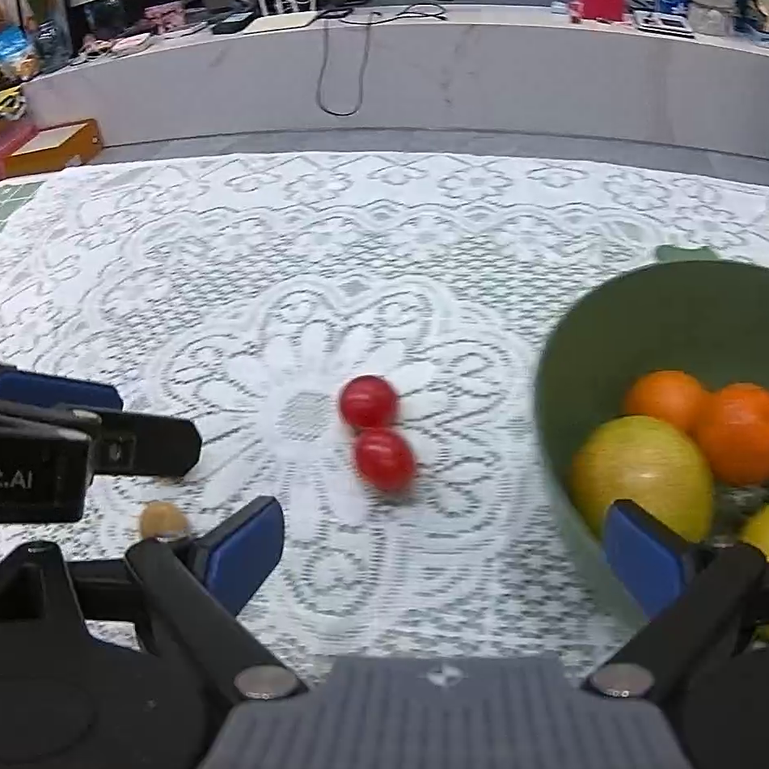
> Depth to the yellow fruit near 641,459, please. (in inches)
about 8.8 inches
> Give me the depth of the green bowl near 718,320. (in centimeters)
about 28.5 centimeters
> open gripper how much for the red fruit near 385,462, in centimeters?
about 2.8 centimeters
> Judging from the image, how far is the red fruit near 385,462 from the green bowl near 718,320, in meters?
about 0.178 meters
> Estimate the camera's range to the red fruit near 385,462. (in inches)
about 10.8 inches
